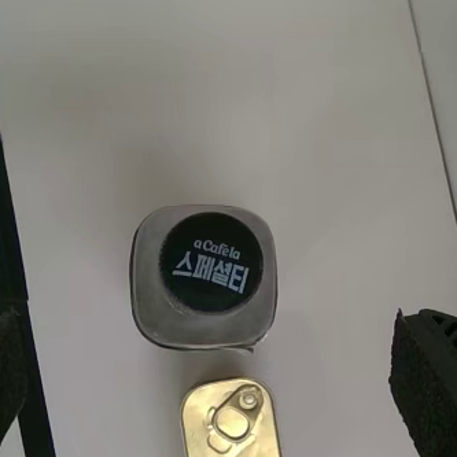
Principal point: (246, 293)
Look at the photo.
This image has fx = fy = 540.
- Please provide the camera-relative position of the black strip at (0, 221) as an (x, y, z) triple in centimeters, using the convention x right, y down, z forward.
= (-16.0, -4.6, 34.8)
